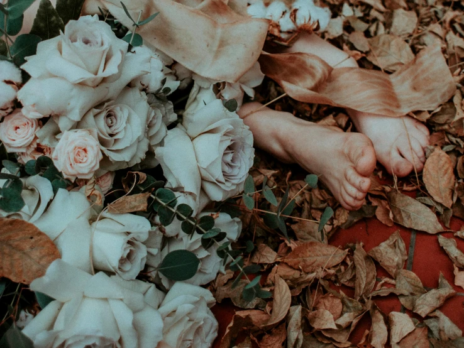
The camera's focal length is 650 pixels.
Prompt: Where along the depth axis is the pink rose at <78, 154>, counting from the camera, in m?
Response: 0.593

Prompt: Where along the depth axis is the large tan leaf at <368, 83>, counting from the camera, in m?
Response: 0.799

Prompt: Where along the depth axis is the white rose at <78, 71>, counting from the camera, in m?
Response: 0.579

